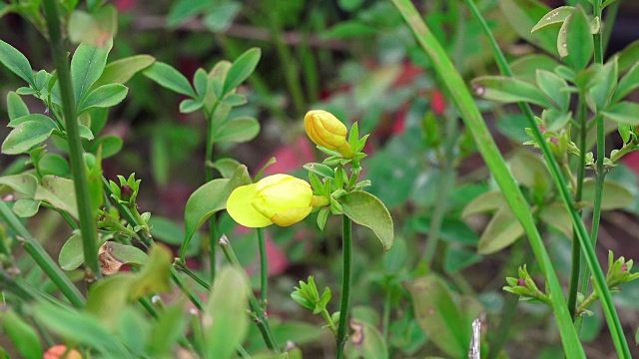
From the viewpoint of this photo, the flower petal at pixel (246, 207) is 236 millimeters away.
